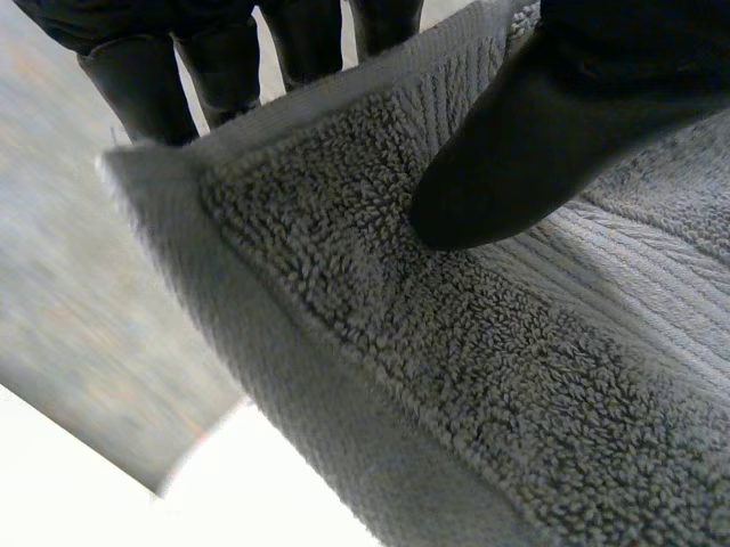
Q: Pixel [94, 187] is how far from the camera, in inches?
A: 19.6 in
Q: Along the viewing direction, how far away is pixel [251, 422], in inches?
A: 20.8 in
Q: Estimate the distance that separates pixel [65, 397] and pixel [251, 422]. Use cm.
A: 22.1 cm
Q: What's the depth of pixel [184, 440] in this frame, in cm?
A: 57.6 cm
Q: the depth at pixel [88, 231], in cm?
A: 50.3 cm
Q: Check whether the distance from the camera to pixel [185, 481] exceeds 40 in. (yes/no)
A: No
